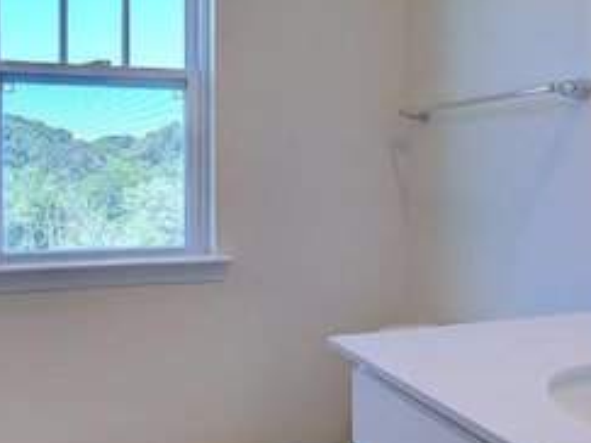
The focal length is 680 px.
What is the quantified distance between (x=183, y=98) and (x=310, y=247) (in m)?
0.58

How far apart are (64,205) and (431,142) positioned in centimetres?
107

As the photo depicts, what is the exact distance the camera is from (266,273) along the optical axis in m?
2.03

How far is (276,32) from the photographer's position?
1.98 metres

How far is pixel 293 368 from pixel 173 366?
0.36 meters

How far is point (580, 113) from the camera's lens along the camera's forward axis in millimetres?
1438

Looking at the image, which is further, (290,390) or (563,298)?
(290,390)

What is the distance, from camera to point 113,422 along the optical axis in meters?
1.91

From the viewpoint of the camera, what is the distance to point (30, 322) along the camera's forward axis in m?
1.81

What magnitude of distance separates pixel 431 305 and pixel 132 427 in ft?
3.02

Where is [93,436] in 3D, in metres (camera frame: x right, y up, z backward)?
(-0.55, -0.58, -1.89)

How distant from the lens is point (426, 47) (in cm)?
202

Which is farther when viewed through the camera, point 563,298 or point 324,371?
point 324,371

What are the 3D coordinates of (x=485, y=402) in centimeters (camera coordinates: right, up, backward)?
(24, -23, -87)

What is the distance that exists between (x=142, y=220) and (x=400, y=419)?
1153 mm

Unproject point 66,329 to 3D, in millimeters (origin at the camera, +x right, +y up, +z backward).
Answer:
(-608, -284, -1844)

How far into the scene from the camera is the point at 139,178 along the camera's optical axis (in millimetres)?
1951

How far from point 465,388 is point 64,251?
1295 millimetres

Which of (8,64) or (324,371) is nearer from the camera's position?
(8,64)

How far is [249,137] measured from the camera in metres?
1.97

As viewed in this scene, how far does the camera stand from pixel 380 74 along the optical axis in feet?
6.95
